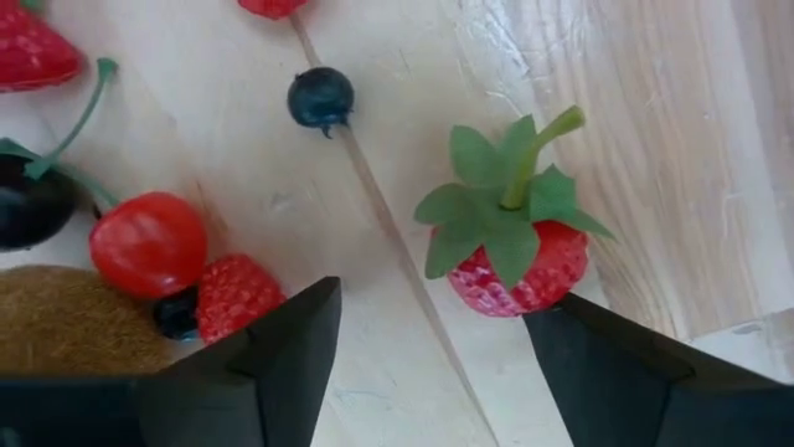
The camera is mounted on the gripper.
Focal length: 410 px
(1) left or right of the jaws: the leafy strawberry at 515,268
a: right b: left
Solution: a
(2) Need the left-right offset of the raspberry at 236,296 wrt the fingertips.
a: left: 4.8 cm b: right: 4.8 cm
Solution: a
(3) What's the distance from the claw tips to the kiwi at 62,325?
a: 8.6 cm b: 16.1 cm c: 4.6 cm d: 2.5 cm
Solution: a
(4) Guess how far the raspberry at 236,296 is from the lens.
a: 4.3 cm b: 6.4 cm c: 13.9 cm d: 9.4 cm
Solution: d
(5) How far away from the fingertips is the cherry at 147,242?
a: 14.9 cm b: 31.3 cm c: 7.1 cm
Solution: c
